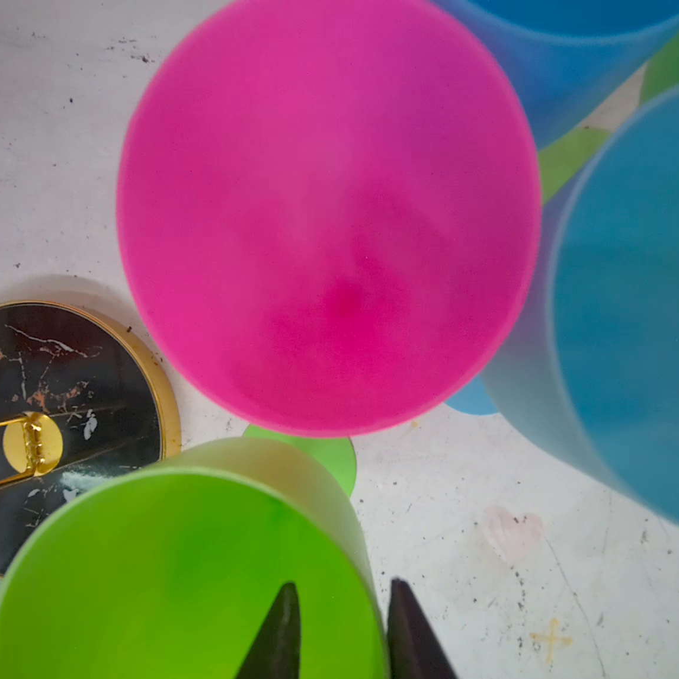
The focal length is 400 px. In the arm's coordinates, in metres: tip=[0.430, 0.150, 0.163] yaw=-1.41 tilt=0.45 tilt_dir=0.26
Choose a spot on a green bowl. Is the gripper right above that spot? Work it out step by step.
Green bowl: at (91, 620)
Where the gripper would land: (351, 457)
Error right in the picture ≈ -0.065 m
Error up in the picture ≈ -0.010 m
Picture right, in the arm's axes = (cos(yaw), sin(yaw)) = (cos(-1.41), sin(-1.41)) = (0.160, -0.987)
Picture up, in the arm's axes = (-sin(yaw), cos(yaw)) = (0.987, 0.160)
Move = error right × picture right + error up × picture up = -0.065 × (0.160, -0.987) + (-0.010) × (0.987, 0.160) = (-0.020, 0.063) m
Target = tip + move = (0.430, 0.150) + (-0.020, 0.063) = (0.410, 0.213) m
Length of the move = √((-0.020)² + 0.063²) = 0.066 m
Lined up (within 0.02 m)? 0.066 ≥ 0.02, so no
